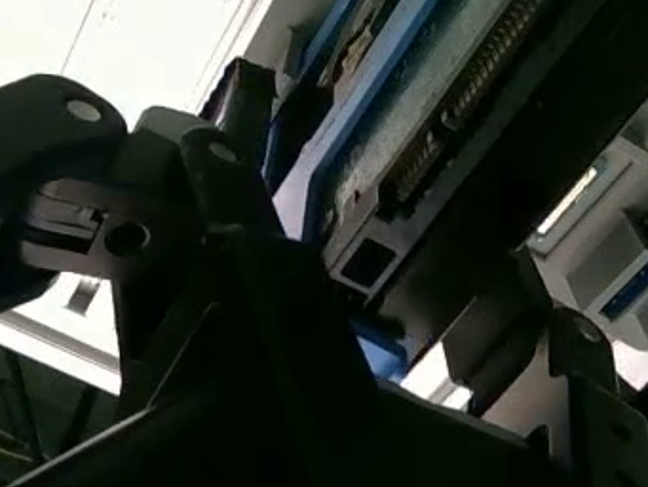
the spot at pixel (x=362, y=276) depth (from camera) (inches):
5
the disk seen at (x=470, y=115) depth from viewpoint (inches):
4
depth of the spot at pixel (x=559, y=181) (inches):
4
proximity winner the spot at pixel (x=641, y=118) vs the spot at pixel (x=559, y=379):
spot at pixel (x=559, y=379)
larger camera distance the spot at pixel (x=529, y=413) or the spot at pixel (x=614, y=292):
spot at pixel (x=614, y=292)
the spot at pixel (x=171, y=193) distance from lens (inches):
4
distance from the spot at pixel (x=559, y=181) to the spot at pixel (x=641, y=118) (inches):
7
